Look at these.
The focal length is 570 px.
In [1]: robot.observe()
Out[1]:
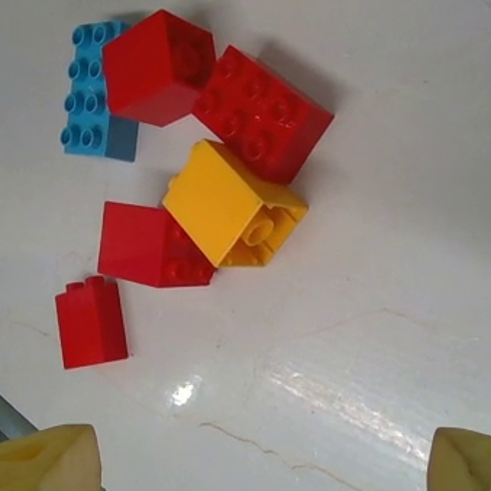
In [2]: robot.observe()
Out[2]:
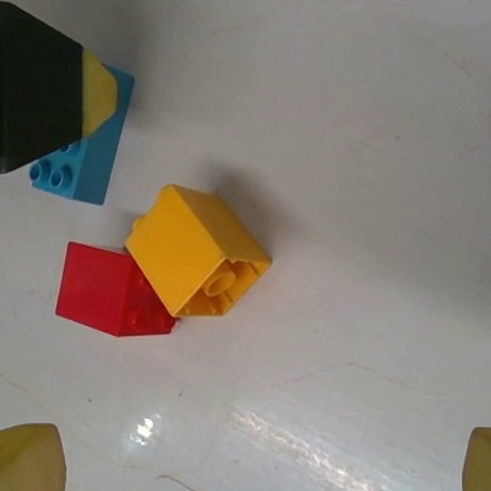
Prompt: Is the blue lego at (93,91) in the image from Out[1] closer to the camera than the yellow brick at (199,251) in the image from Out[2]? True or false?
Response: False.

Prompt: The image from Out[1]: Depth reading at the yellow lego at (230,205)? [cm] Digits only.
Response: 20.5

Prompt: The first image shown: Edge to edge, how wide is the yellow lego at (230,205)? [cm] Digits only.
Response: 3.5

